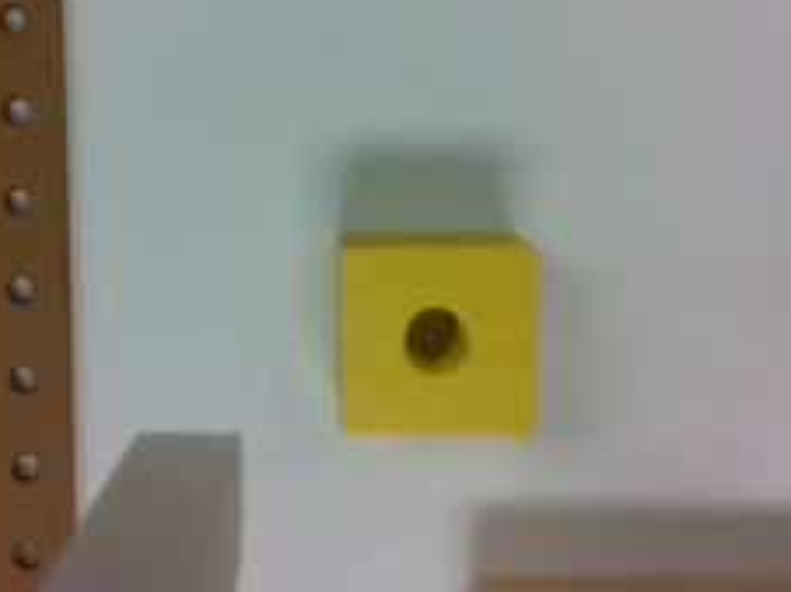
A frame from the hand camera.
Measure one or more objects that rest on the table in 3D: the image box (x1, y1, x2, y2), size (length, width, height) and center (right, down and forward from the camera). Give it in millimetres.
1. yellow block: [340, 235, 536, 434]; [50, 49, 29]; [9, 7, 296] mm

